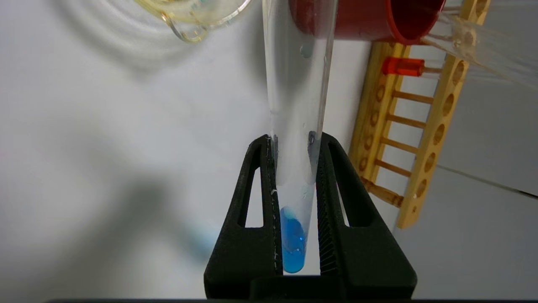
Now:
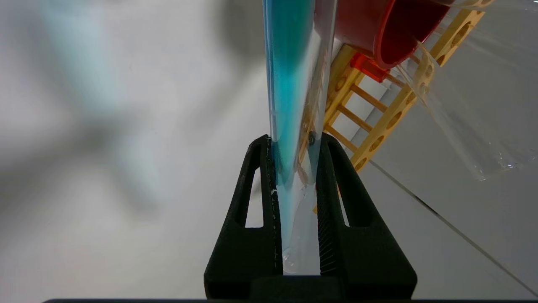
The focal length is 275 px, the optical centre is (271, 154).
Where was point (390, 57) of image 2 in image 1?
[411, 33]
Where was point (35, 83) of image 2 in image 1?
[126, 138]
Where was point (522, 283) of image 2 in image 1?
out of view
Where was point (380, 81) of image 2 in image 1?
[418, 74]
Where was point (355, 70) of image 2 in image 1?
[391, 76]
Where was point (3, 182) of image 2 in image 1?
[112, 229]
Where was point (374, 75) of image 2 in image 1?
[410, 70]
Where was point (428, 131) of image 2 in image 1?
[500, 117]
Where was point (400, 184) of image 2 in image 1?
[492, 183]
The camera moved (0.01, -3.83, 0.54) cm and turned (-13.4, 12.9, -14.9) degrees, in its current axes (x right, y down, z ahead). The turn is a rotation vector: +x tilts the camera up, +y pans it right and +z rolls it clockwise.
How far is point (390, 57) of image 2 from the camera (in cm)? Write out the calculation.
In image 1: (411, 33)
Lens distortion: small
Corrected for the turn = (411, 33) rotated by (13.4, -12.9, 14.9) degrees = (386, 0)
Parallax in y = 0 - 57 = -57 px
Pixels from centre = 0 - 154 = -154 px
Depth = (focal length × move down - pixels from centre × move ahead) / parallax = (275 × (-3.83) - (-154) × 0.54) / (-57) = (-1053.25 - (-83.16)) / (-57) = -970.09 / (-57) = 17.0 cm
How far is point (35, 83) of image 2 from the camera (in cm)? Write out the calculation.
In image 1: (126, 138)
Lens distortion: small
Corrected for the turn = (126, 138) rotated by (13.4, -12.9, 14.9) degrees = (43, 7)
Parallax in y = 7 - 83 = -76 px
Pixels from centre = 7 - 154 = -147 px
Depth = (focal length × move down - pixels from centre × move ahead) / parallax = (275 × (-3.83) - (-147) × 0.54) / (-76) = (-1053.25 - (-79.38)) / (-76) = -973.87 / (-76) = 12.8 cm
